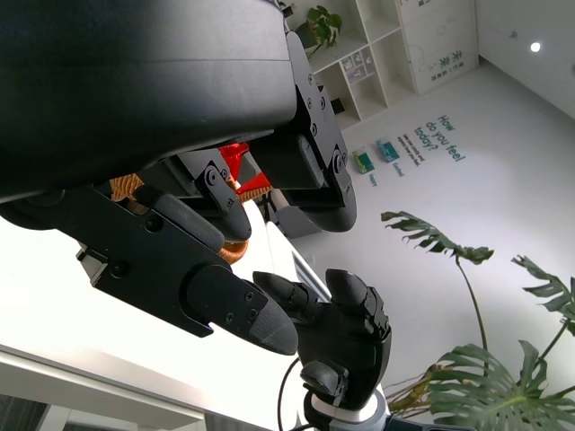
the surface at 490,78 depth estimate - 368 cm
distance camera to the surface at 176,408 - 33 cm
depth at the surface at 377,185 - 357 cm
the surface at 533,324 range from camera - 241 cm
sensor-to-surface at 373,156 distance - 379 cm
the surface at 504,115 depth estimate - 336 cm
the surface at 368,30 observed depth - 360 cm
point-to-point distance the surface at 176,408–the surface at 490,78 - 430 cm
